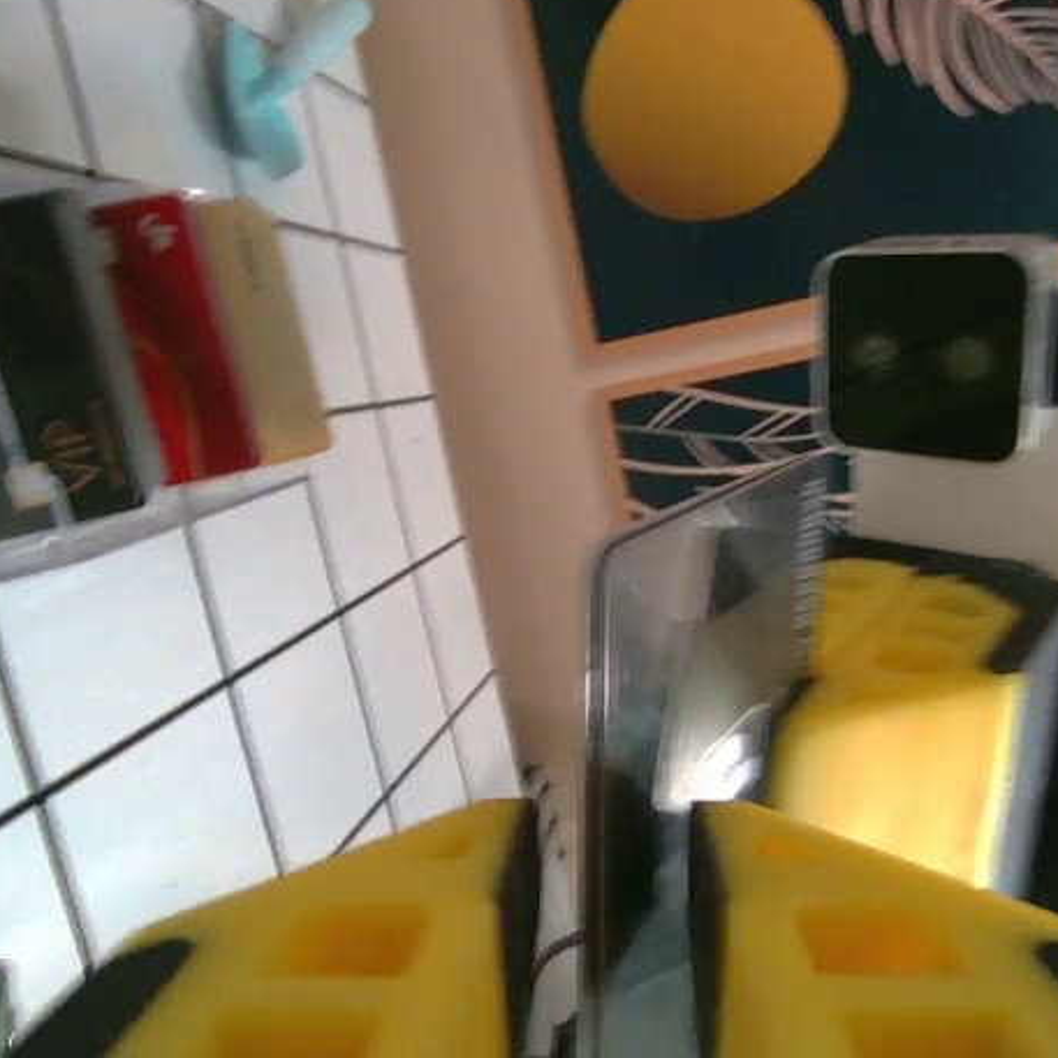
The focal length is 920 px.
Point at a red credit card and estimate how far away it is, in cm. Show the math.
Pixel: (170, 311)
Edge pixels: (137, 199), (215, 475)
Apparent size = sqrt((215 - 137)**2 + (475 - 199)**2) = 287 px
Real size ~ 8.6 cm
Distance = focal length * real size / apparent size = 920 * 8.6 / 287 = 27.6 cm
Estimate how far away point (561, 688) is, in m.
0.72
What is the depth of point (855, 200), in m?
0.63
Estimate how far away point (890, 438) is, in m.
0.18
